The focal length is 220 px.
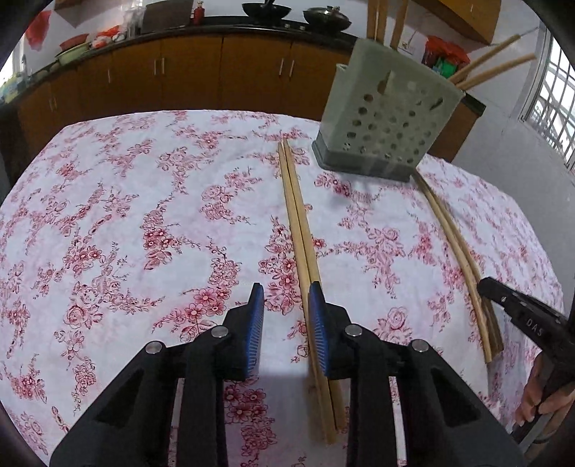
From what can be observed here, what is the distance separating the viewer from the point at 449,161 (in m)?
1.52

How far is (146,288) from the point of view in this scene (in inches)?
4.66

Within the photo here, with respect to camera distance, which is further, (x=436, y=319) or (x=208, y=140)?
(x=208, y=140)

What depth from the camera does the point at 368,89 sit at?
0.510 feet

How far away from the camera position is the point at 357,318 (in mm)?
134

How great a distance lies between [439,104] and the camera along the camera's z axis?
0.16 m

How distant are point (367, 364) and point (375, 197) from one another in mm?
190

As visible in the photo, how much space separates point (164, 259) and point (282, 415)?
0.12 metres

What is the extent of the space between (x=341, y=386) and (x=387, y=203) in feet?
0.60

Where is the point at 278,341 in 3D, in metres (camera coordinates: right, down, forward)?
(-0.005, 0.062, 0.118)

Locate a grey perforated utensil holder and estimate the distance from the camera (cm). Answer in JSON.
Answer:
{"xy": [386, 115], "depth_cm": 17.8}

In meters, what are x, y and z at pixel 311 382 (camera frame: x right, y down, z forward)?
(0.014, 0.084, 0.105)

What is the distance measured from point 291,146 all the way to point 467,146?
6.454 ft

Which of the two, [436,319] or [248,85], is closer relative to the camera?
[436,319]

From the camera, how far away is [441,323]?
0.14 m

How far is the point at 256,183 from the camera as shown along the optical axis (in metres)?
0.20

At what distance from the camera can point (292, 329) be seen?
123 millimetres

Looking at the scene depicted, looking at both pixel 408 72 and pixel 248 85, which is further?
pixel 248 85
